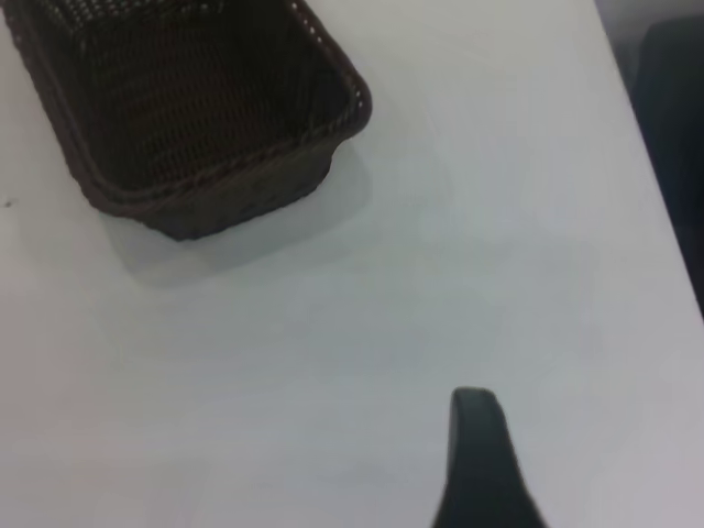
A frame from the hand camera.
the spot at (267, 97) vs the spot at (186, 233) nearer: The spot at (186, 233)
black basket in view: Yes
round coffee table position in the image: Not in the image
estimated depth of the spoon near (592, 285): Spoon not found
